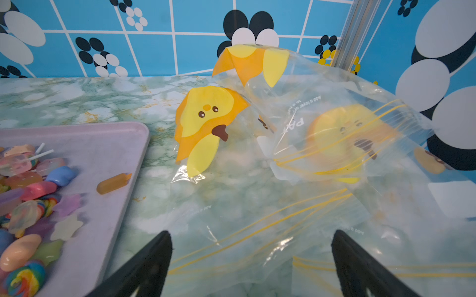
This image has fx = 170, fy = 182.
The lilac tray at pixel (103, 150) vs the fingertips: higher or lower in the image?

higher

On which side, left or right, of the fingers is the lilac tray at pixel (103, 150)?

left

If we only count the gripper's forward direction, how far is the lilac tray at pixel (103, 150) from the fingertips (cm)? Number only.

12.5

